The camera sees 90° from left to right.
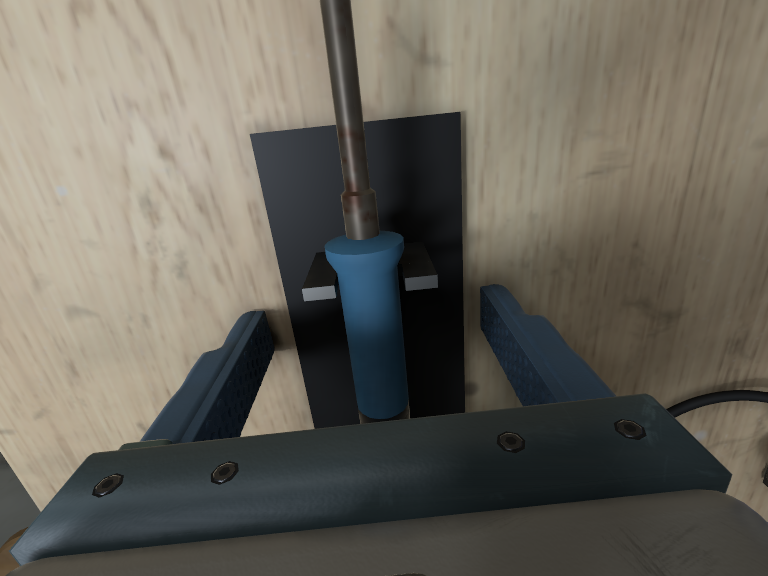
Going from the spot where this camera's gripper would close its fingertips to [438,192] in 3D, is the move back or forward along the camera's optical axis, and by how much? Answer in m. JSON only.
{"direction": "back", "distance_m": 0.026}

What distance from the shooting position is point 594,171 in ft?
0.47

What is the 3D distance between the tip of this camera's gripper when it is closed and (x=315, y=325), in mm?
25

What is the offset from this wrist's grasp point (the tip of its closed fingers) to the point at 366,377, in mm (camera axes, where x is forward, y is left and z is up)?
(-42, 2, -15)

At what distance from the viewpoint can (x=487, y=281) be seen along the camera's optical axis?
15.8 centimetres

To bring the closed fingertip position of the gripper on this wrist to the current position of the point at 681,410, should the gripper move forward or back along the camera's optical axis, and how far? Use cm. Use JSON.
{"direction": "forward", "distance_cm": 2.0}

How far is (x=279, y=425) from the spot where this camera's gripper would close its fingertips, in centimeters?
7.3

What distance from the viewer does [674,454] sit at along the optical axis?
2.42 inches

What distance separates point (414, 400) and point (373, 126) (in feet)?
0.38

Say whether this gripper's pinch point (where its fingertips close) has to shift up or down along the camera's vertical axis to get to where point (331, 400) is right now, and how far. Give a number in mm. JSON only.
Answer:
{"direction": "down", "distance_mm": 37}

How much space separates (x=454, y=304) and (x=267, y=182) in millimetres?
84

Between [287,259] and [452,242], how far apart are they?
0.205ft

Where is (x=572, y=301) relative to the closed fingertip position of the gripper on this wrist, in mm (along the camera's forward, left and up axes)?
(0, -84, 7)

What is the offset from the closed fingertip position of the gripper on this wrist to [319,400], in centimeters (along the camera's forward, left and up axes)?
(0.9, 2.5, -3.7)

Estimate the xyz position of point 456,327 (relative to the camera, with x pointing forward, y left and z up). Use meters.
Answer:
(0.160, -0.030, -0.016)

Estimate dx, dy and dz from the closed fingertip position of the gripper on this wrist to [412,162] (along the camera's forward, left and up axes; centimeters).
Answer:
(-3.1, -1.4, 5.6)

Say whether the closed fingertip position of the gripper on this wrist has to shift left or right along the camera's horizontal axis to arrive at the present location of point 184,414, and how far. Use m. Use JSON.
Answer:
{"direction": "left", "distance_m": 0.049}

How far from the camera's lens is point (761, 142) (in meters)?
0.14

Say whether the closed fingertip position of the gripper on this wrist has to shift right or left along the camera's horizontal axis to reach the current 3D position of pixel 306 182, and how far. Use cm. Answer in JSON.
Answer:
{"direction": "left", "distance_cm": 2.3}

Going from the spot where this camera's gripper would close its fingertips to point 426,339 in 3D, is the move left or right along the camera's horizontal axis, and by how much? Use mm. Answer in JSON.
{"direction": "right", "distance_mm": 22}
